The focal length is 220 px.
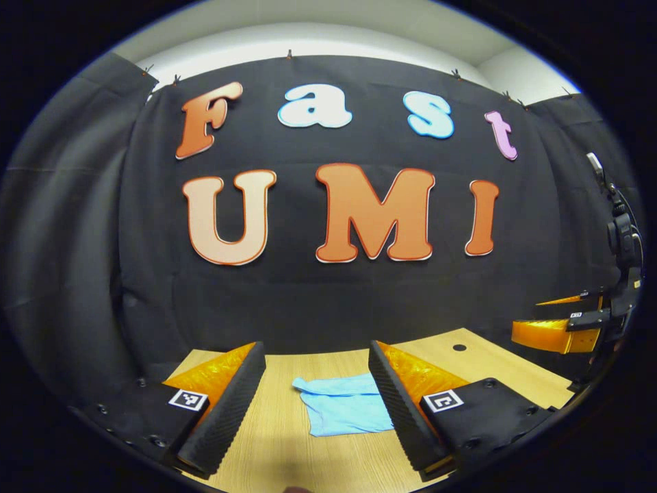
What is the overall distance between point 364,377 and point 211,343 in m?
0.61

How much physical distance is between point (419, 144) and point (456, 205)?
0.903ft

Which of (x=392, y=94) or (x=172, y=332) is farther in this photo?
(x=172, y=332)

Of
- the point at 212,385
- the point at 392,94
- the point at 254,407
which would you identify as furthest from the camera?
the point at 392,94

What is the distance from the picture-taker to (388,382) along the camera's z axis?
0.09 meters

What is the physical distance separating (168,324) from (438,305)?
1102 mm

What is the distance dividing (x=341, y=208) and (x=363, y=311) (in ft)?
1.33

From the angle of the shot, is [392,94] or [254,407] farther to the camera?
[392,94]

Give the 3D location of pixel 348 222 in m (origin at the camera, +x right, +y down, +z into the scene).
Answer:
(0.060, -0.084, 0.664)

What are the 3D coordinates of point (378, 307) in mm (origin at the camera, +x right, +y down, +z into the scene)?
(180, 241, 732)

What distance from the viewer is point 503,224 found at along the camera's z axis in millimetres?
704

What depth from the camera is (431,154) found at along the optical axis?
645 millimetres

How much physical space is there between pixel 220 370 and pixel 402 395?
0.314ft

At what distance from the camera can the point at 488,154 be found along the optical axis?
0.65m

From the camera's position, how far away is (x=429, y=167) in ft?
2.14

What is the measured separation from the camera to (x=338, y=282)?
700 millimetres

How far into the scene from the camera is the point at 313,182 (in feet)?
2.11

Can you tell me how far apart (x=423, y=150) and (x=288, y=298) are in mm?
740

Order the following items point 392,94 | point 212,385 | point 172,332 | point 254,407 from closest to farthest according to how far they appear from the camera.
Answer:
point 212,385, point 254,407, point 392,94, point 172,332

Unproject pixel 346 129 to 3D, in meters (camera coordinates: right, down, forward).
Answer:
(0.064, -0.436, 0.621)

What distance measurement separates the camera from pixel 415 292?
2.395 ft

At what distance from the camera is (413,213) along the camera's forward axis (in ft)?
2.19

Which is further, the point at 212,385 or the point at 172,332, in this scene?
the point at 172,332
